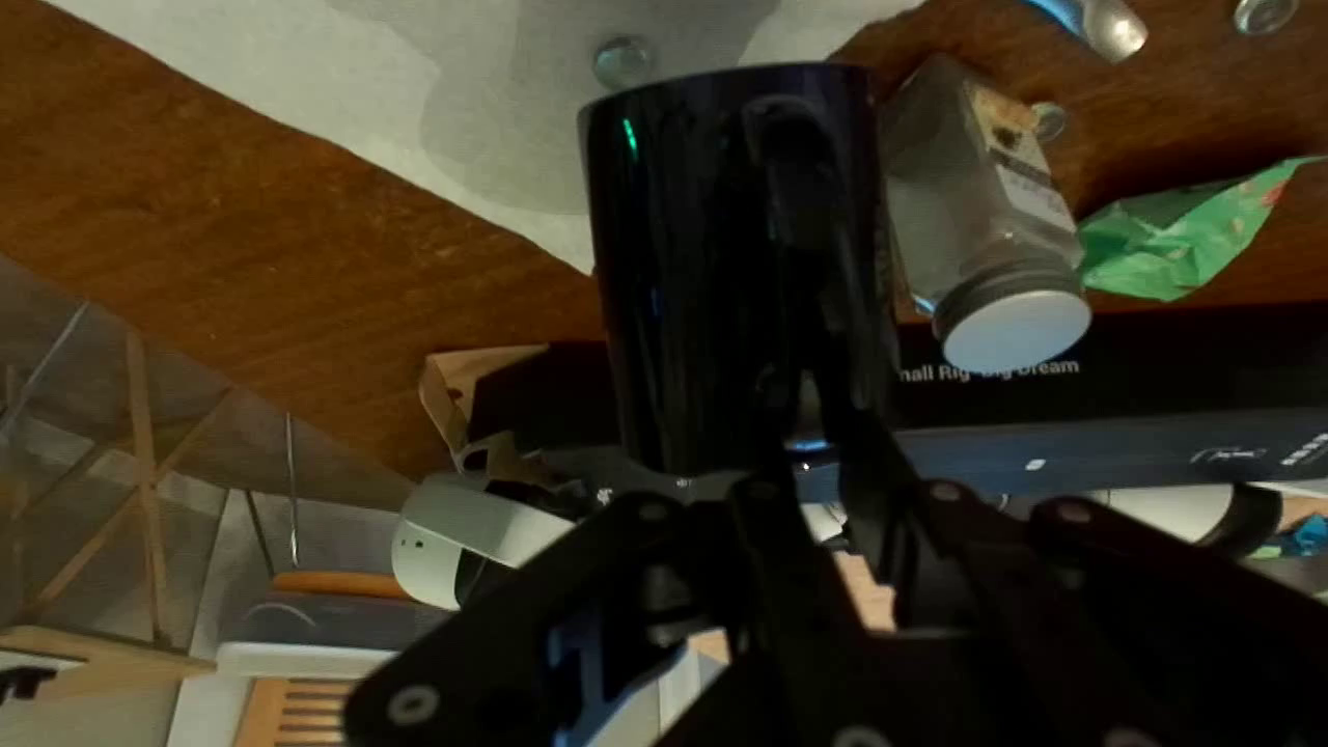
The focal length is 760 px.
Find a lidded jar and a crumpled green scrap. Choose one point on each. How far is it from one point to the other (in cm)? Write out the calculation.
Lidded jar: pixel (975, 223), depth ≈ 22.4 cm
Crumpled green scrap: pixel (1172, 244), depth ≈ 30.4 cm
Gap in the image plane ≈ 11.1 cm
Depth gap = 30.4 − 22.4 = 8.0 cm
Total distance = √(gap in the image plane² + depth gap²) = √(11.1² + 8.0²) = 13.7 cm
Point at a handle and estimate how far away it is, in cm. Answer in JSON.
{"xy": [799, 197], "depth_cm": 14.8}
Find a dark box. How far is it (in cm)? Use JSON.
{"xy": [1121, 405], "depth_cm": 36.5}
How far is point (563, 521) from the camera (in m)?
0.39
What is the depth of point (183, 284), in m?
0.35
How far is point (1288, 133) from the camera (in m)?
0.30
